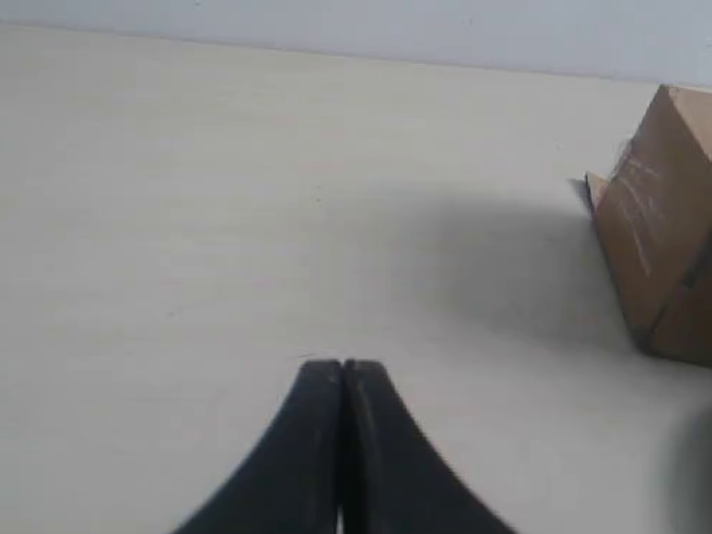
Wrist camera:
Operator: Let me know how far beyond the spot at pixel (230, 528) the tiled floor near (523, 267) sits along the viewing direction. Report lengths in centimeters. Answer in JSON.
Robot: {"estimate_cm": null}
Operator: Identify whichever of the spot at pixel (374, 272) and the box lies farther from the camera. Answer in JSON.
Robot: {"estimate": "spot at pixel (374, 272)"}
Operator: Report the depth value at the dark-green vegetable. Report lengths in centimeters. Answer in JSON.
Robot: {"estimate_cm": null}
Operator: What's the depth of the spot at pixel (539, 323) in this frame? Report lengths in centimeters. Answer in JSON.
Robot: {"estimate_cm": 41.5}
